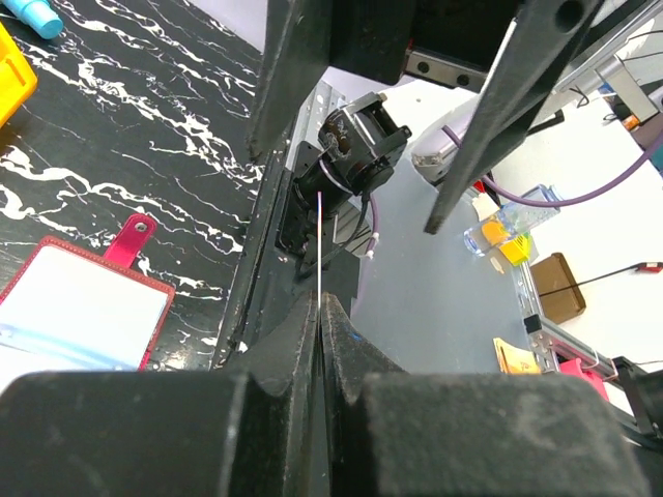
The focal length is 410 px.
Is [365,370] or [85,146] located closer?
[365,370]

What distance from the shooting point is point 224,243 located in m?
0.40

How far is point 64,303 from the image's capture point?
0.28 meters

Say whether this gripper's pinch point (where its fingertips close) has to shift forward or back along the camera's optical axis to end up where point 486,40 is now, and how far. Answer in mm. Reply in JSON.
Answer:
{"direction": "forward", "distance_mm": 32}

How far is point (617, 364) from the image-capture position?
814mm

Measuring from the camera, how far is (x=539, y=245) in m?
2.60

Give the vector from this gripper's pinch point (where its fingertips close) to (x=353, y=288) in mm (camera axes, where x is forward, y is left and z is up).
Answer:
(337, -38, -25)

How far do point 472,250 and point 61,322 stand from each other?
2.113 feet

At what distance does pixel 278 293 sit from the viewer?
41.7cm

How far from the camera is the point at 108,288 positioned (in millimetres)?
304

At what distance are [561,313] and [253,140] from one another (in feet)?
8.41

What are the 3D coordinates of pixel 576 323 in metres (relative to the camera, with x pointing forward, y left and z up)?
(2.240, -1.408, -0.400)

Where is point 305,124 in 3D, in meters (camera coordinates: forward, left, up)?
(0.608, 0.028, 0.191)

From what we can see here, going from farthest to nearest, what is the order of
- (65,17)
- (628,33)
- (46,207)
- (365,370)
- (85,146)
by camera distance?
(628,33)
(65,17)
(85,146)
(46,207)
(365,370)

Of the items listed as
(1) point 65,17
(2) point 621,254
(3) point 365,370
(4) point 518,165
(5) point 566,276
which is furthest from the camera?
(4) point 518,165

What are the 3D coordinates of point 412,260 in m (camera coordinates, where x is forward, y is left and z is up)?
(0.597, -0.131, -0.012)

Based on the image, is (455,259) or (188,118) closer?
(188,118)

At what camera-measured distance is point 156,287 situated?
33.0 centimetres

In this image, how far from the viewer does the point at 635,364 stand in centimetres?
81.7

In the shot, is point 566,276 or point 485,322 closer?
point 485,322

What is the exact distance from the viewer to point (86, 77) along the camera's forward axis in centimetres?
40.4

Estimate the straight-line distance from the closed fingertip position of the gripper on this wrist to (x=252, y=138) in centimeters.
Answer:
7.0

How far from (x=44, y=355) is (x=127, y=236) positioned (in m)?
0.12

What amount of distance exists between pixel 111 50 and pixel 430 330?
19.96 inches

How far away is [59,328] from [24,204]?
0.11 metres

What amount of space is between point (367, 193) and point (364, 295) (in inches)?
4.88

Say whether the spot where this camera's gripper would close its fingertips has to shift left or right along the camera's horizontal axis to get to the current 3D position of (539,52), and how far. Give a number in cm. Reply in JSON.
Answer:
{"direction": "right", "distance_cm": 7.2}
